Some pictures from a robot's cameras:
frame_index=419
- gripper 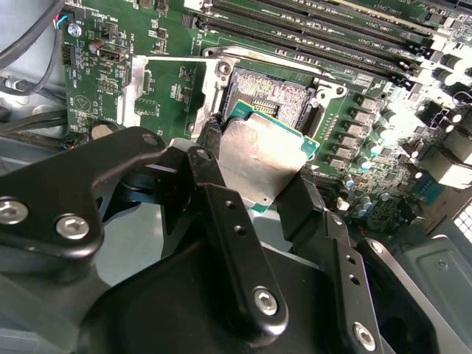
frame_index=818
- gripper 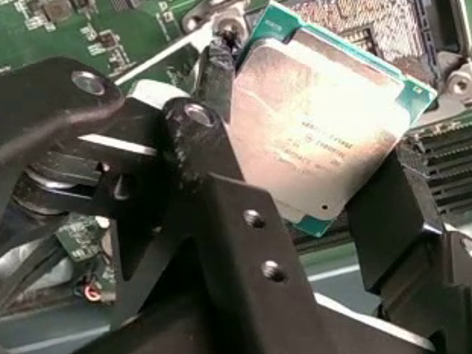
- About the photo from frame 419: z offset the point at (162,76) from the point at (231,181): 5.6 cm.
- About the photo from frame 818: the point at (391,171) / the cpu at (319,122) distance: 2.1 cm.
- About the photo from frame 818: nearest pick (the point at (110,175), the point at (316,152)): The point at (110,175).
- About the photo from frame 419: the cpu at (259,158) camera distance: 14.2 cm.
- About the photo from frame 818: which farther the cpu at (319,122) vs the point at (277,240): The cpu at (319,122).
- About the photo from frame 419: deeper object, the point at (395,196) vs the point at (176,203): The point at (395,196).
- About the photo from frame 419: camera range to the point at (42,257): 5.8 cm.
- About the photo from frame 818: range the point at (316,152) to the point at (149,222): 5.1 cm.
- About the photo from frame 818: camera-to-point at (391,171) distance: 14.4 cm.
